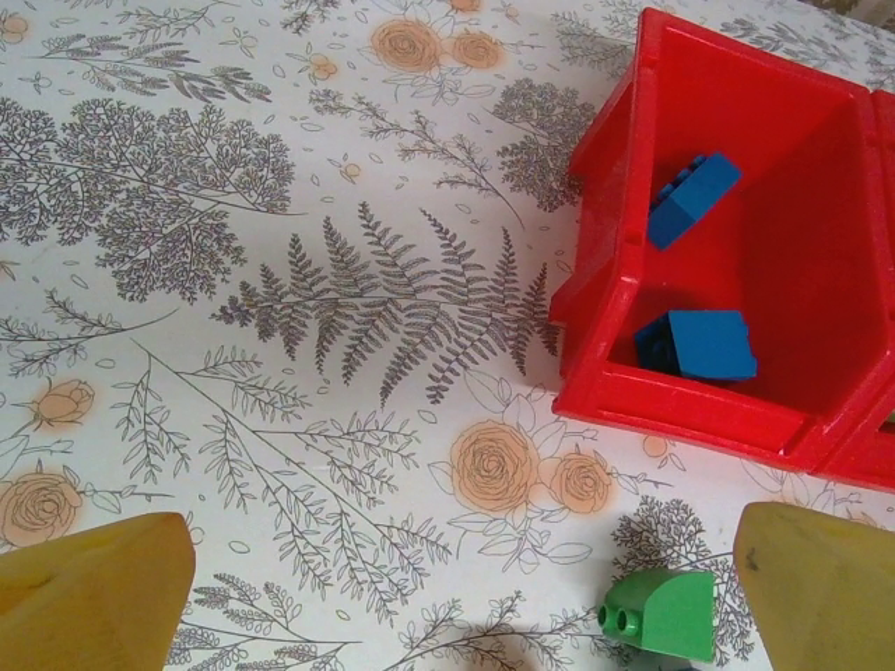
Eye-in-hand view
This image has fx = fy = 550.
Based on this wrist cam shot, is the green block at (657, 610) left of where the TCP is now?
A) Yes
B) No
B
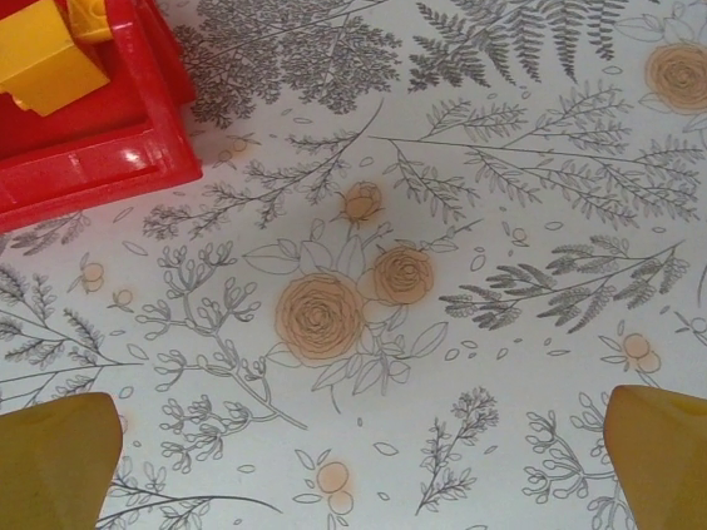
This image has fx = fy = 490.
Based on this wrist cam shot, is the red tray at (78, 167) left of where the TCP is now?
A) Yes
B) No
A
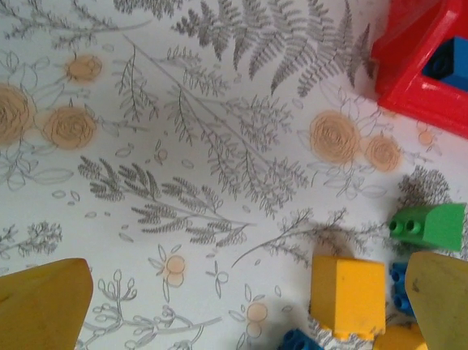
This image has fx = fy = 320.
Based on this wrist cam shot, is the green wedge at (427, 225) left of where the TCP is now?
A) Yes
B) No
B
